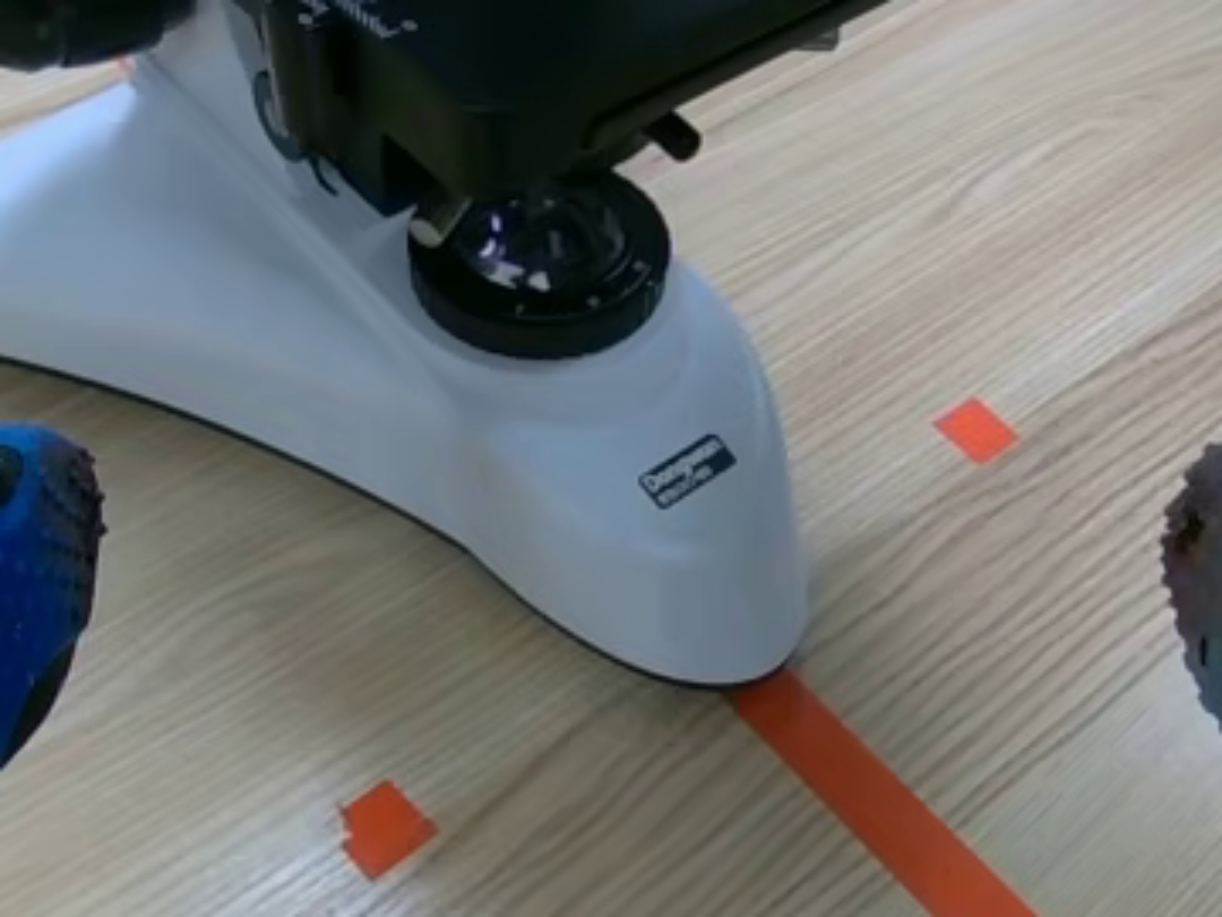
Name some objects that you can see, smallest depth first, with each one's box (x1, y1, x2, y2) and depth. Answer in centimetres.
orange tape square: [339, 781, 438, 880], 32.3 cm
orange tape square: [937, 397, 1018, 465], 40.6 cm

